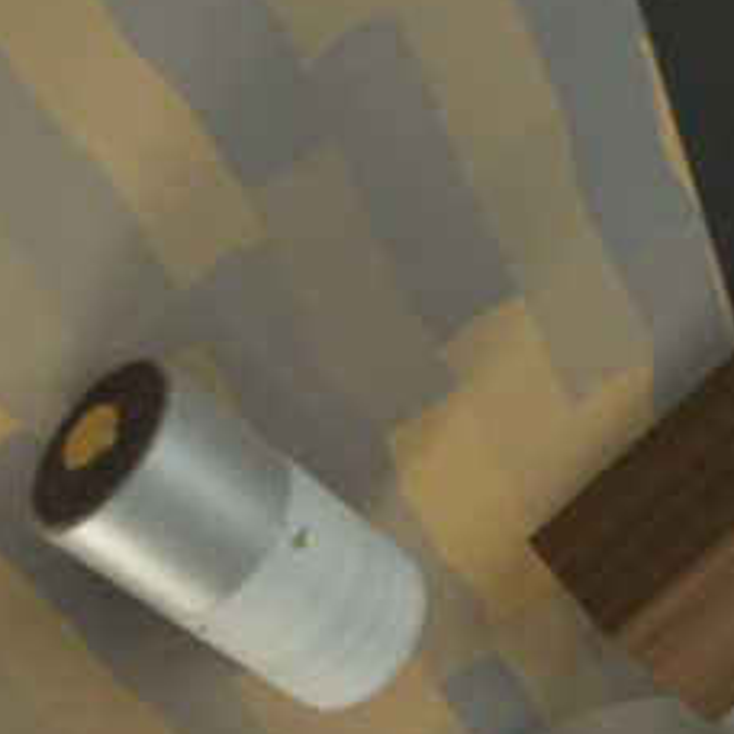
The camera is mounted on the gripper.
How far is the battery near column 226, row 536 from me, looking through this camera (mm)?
124
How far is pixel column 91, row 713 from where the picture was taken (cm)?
16.1
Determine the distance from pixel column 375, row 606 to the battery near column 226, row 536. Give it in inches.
1.0
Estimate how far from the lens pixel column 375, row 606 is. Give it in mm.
139
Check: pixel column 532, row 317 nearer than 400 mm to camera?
yes
